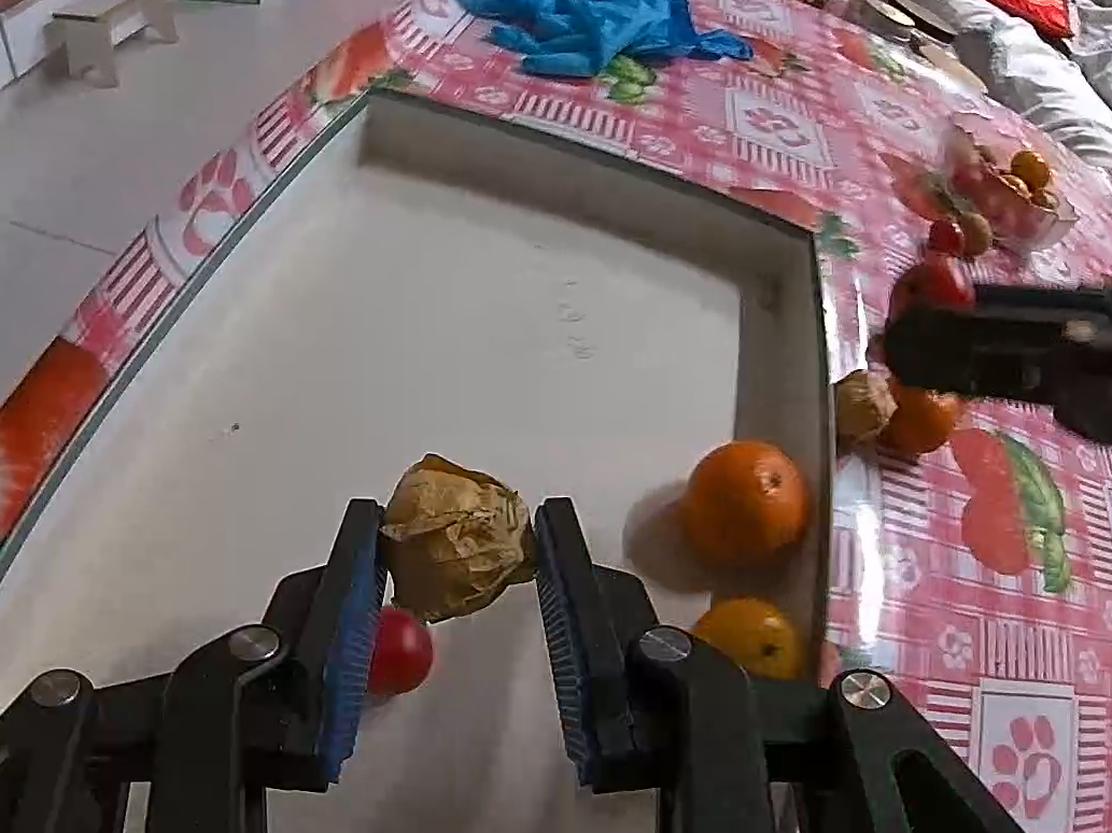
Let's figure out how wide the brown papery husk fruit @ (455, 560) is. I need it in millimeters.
26 millimeters
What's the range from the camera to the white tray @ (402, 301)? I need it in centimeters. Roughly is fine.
25 centimeters
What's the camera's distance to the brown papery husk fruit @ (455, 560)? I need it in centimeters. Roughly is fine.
10 centimeters
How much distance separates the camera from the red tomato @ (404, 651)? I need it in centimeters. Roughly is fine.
15 centimeters
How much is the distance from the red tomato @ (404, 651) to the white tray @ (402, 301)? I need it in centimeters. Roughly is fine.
13 centimeters
